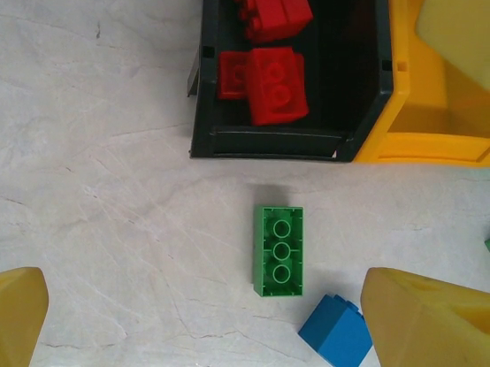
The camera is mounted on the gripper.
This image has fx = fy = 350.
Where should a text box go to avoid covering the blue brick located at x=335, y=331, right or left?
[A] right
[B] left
[B] left
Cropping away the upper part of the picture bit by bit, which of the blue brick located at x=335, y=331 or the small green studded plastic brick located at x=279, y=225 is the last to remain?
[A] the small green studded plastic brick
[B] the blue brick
[B] the blue brick
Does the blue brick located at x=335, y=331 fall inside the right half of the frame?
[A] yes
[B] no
[A] yes
